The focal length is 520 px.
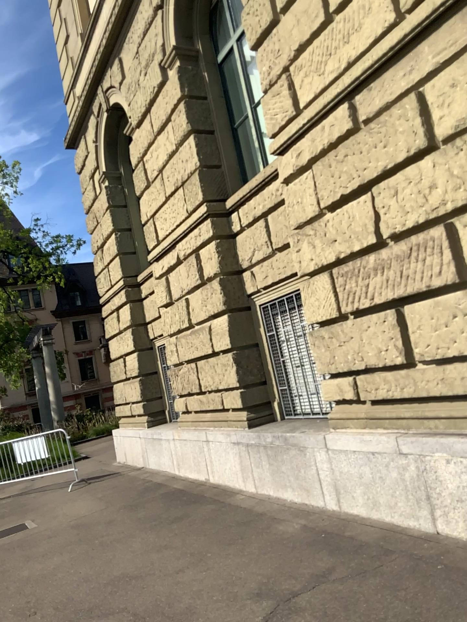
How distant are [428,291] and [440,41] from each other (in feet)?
5.73

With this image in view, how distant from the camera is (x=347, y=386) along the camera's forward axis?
4695 mm

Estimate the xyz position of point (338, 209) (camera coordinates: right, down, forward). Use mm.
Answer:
(949, -856, 4621)

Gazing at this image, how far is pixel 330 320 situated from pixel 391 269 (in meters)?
0.91

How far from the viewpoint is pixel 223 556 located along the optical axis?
4301 millimetres

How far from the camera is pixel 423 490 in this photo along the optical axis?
3801 millimetres

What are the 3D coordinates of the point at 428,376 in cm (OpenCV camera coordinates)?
(149, 55, 392)

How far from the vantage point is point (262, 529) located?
4664 millimetres

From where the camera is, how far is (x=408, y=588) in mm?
3096

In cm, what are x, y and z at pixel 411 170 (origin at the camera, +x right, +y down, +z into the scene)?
(134, -101, 386)

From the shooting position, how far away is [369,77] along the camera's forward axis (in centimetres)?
426

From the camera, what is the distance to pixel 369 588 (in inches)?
125

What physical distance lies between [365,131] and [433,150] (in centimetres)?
74

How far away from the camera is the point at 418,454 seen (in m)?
3.89

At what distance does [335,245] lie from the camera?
4680mm
